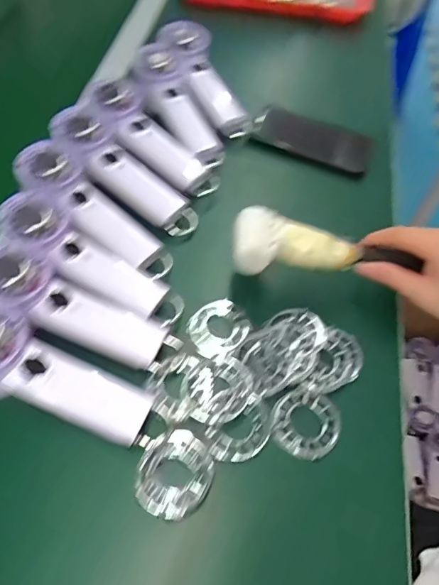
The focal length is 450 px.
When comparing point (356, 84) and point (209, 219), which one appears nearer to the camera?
point (209, 219)

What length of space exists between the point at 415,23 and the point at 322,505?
4.811 feet

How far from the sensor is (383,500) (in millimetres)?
709

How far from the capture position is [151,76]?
59.1cm

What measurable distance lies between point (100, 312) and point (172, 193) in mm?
176

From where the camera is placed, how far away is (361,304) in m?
0.691

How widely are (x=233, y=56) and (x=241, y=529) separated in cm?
87.3

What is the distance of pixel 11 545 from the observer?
25.30 inches

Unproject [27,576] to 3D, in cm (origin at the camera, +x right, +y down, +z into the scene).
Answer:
(-26.4, 39.1, 62.3)

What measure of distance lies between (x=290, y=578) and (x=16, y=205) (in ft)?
2.130

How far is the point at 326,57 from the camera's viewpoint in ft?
2.906

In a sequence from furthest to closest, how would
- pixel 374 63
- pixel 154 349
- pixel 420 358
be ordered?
pixel 420 358, pixel 374 63, pixel 154 349

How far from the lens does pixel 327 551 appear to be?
69.8 centimetres

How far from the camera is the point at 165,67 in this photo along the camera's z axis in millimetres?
615

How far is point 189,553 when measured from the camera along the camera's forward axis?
0.698 meters

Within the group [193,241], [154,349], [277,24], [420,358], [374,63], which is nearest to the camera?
[154,349]

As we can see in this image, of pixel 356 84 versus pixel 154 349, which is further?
pixel 356 84

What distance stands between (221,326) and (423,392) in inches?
35.89

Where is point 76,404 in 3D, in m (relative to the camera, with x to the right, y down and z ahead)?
(-0.117, 0.091, 0.371)

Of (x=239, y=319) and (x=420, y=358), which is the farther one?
(x=420, y=358)

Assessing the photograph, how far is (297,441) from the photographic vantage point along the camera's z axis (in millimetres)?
381

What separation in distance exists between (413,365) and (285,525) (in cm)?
62.1

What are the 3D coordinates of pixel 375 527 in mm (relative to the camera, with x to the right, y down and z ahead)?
(241, 364, 701)
